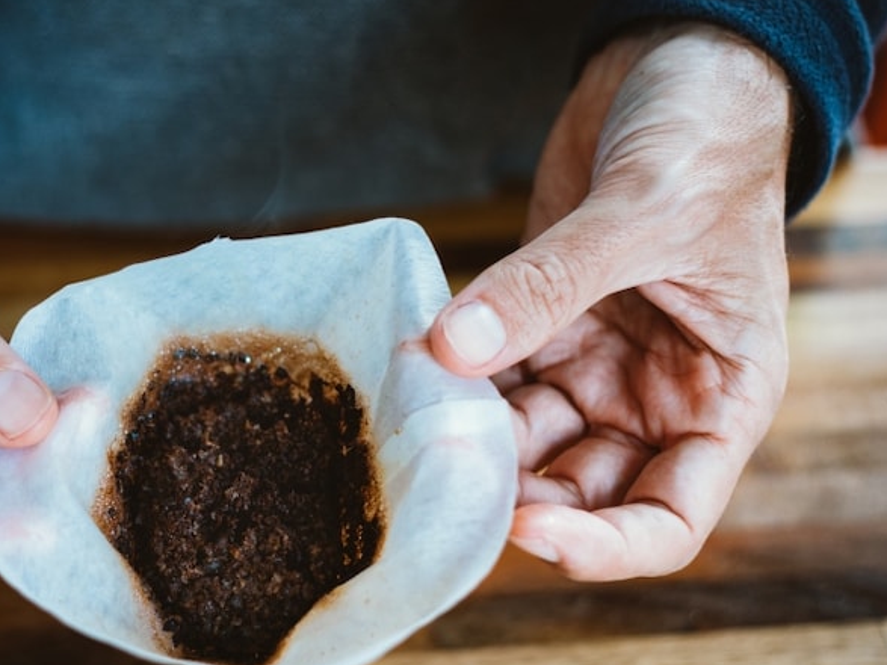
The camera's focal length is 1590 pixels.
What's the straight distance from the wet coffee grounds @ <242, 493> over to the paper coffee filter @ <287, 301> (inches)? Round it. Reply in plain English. Approximately 2 in.
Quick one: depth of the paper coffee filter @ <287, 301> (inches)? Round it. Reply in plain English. Close to 16 in.
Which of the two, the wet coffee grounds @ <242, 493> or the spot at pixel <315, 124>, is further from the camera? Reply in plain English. The spot at pixel <315, 124> is farther.
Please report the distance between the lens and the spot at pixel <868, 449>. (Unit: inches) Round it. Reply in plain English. The depth is 21 in.
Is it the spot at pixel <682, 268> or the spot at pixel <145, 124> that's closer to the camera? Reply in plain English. The spot at pixel <682, 268> is in front.
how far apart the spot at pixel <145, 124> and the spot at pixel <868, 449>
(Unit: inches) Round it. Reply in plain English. Estimated: 10 in.
